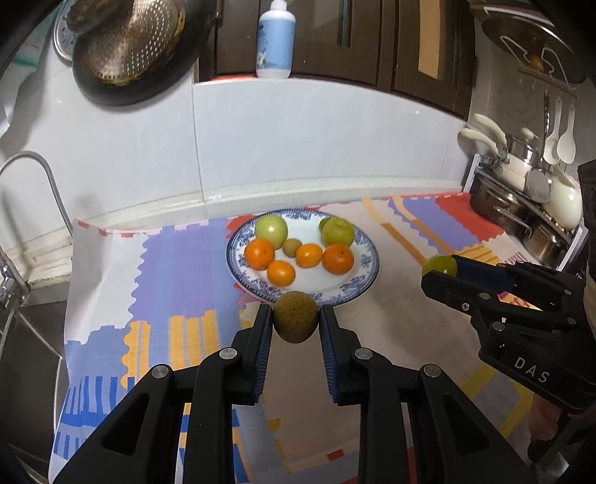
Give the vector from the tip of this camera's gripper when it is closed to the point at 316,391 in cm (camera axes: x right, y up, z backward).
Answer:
(2.0, -9.5, -5.5)

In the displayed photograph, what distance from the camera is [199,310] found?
24.9 cm

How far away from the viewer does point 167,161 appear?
308mm

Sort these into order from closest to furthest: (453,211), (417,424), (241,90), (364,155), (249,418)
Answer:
(417,424), (249,418), (241,90), (364,155), (453,211)

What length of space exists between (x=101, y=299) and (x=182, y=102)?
31.5 cm

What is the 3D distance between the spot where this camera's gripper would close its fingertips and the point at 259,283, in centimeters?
15.1

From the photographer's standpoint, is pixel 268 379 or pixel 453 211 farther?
pixel 453 211

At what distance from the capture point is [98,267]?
10.64 inches

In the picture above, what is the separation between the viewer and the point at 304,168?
399 mm

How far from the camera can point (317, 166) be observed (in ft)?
1.33

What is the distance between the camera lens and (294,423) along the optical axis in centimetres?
16.0

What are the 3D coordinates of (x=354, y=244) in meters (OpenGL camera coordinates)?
(0.093, 0.014, -0.351)

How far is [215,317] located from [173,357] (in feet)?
0.23

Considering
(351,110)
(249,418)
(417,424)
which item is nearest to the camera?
(417,424)

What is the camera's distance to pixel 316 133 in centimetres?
36.1

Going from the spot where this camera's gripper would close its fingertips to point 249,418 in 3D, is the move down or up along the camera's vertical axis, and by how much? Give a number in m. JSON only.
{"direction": "down", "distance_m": 0.112}

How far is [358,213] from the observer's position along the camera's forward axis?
43.2 cm

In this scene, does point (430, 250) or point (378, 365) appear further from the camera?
point (430, 250)

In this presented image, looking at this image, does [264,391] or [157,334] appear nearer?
[264,391]

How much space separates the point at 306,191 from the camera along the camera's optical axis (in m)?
0.41

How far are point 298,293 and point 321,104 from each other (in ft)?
1.14

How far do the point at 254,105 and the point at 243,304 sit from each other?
294 millimetres

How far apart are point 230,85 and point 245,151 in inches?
4.60

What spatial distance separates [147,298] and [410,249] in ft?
1.36

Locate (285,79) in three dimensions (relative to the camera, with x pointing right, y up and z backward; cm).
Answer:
(-1.5, 27.5, -28.6)

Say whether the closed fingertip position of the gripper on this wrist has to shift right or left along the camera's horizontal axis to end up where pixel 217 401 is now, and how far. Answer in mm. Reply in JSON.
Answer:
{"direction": "left", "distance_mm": 23}

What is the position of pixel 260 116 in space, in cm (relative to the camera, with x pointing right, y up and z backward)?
(-5.6, 21.7, -31.4)
